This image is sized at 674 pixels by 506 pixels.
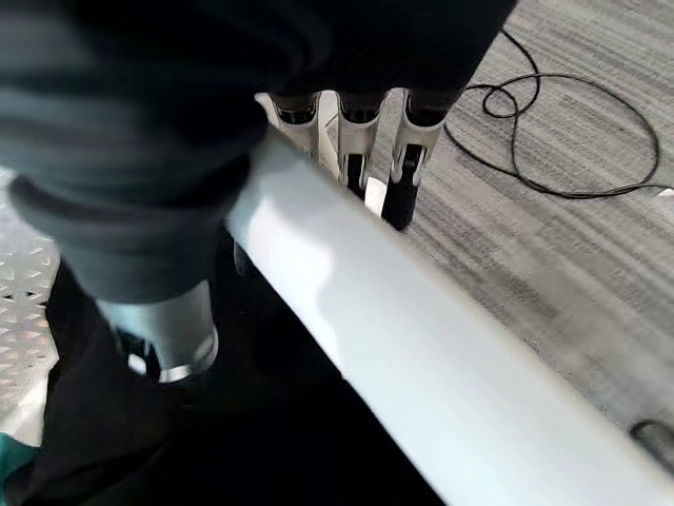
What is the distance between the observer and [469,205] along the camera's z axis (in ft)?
2.40

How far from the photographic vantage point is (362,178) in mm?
140

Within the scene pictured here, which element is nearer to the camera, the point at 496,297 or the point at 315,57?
the point at 315,57

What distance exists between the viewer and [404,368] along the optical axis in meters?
0.06

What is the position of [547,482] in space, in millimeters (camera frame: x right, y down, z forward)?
(37, 35, 54)

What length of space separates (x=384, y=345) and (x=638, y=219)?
2.761 ft

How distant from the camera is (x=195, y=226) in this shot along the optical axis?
0.203 feet

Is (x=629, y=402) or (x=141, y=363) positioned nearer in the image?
(x=141, y=363)

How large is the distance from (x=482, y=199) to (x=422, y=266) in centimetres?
75.0

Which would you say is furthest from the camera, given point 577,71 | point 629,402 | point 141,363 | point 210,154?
point 577,71

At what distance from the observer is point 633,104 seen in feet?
2.33

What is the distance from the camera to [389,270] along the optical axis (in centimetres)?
6.8

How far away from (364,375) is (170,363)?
50 millimetres

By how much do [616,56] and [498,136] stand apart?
0.33 meters

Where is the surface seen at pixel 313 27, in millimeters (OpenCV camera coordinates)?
(-1, -42, 58)

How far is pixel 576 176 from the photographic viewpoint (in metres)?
0.69

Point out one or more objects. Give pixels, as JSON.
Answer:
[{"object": "black cloth", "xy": [264, 432]}]

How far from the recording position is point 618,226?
2.120 ft
